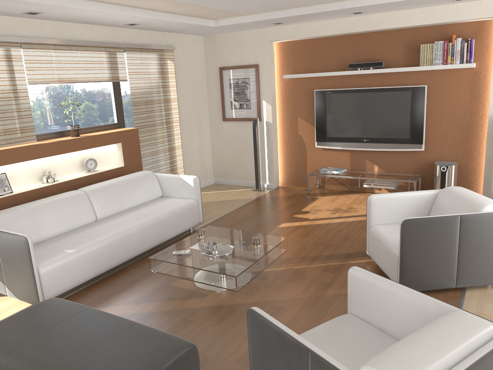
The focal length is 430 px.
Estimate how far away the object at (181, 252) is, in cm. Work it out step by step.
Edges: (172, 253), (191, 252)
True span ≈ 16.3 cm
Span in the image = √((191 − 172)² + (253 − 252)²) = 19 px
Distance = focal length × true span / span in the image = 430 × 16.3 / 19 = 368.9 cm
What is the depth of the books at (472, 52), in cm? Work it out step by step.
Edges: (473, 38), (471, 63)
True span ≈ 30.5 cm
Span in the image = √((473 − 471)² + (63 − 38)²) = 25 px
Distance = focal length × true span / span in the image = 430 × 30.5 / 25 = 524.6 cm
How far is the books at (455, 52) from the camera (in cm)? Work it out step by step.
Edges: (455, 37), (454, 64)
True span ≈ 34.5 cm
Span in the image = √((455 − 454)² + (64 − 37)²) = 27 px
Distance = focal length × true span / span in the image = 430 × 34.5 / 27 = 549.4 cm
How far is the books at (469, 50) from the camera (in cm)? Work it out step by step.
Edges: (469, 38), (468, 63)
True span ≈ 31.0 cm
Span in the image = √((469 − 468)² + (63 − 38)²) = 25 px
Distance = focal length × true span / span in the image = 430 × 31.0 / 25 = 533.2 cm
